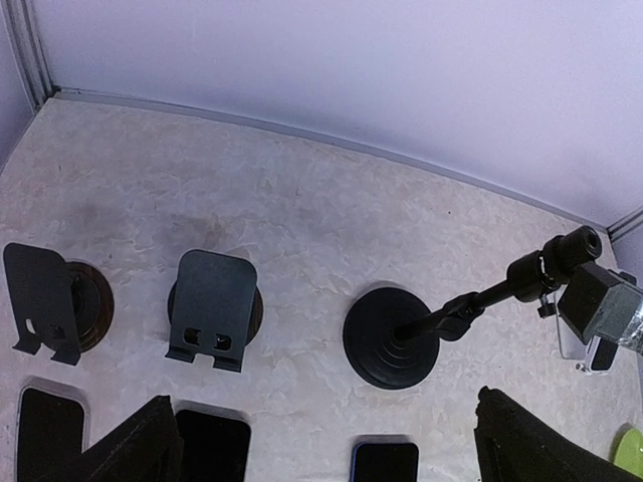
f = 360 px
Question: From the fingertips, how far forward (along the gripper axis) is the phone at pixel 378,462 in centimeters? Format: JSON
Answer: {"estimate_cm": 11.0}

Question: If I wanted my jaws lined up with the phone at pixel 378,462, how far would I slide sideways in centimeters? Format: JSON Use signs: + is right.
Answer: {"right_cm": 5.4}

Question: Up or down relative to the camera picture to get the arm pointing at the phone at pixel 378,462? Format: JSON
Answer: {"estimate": "down"}

